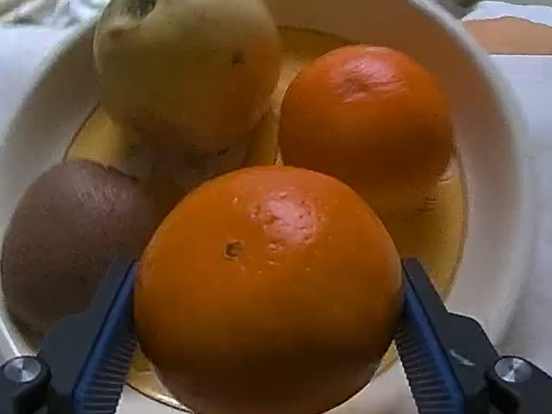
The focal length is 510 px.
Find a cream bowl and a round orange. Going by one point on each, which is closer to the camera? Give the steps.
Cream bowl: at (500, 106), depth ≈ 16.3 cm
Round orange: at (266, 293), depth ≈ 8.9 cm
Comparison: 8.9 < 16.3
Closer: round orange
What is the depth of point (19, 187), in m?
0.189
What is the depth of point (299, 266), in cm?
9.1
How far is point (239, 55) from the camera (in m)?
0.167
